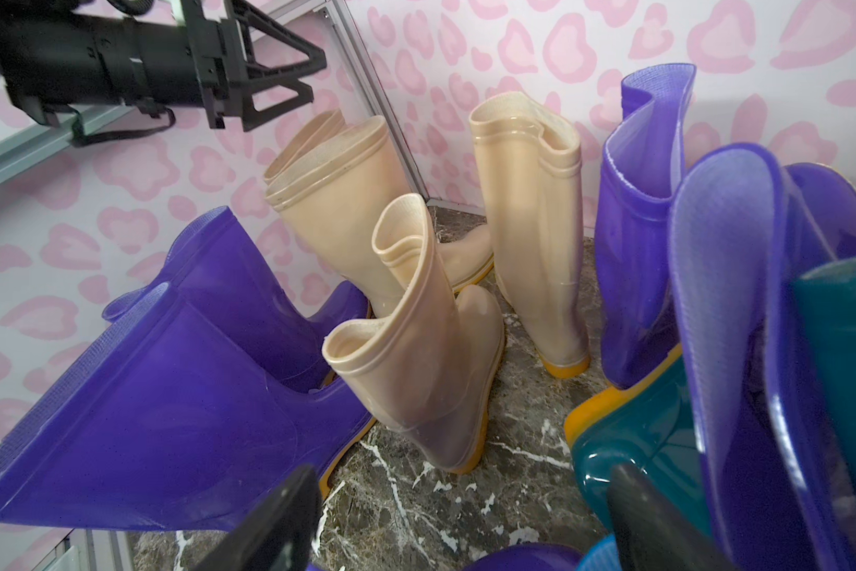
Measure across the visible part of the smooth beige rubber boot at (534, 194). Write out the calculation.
Real size ≈ 28.8 cm
Edges: (518, 92), (565, 377)
Apparent size = √((565 - 518)² + (377 - 92)²) = 289 px
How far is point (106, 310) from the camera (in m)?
0.323
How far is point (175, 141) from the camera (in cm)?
50.5
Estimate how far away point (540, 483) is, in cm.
36.1
